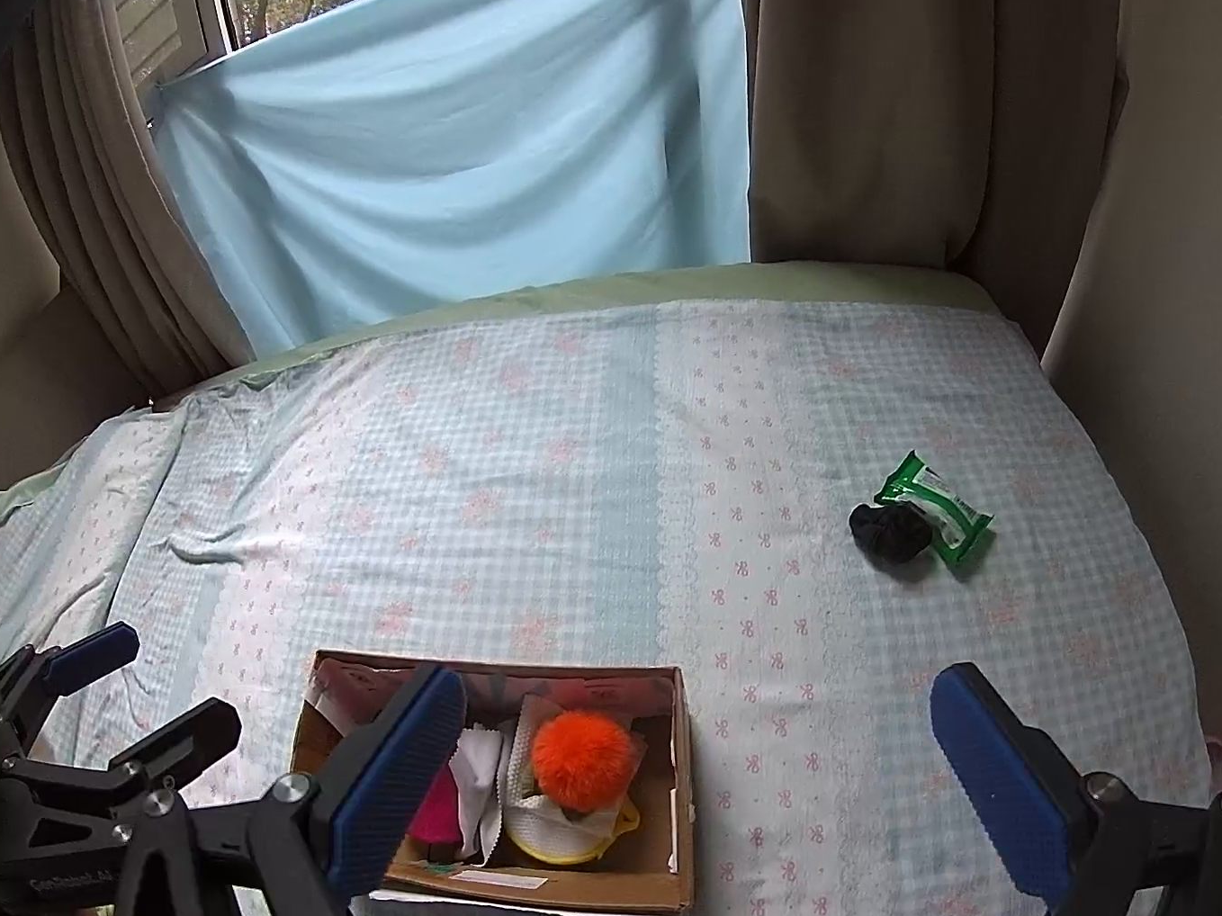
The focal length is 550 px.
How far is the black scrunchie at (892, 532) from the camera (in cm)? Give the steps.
True size ≈ 6.1 cm
Edges: (890, 502), (894, 567)
Apparent size = √((894 - 890)² + (567 - 502)²) = 65 px
Distance from the camera = focal length · true size / apparent size = 550 · 6.1 / 65 = 51.6 cm
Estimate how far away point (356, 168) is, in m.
0.779
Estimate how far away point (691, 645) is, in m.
0.479
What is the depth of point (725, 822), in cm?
38.4
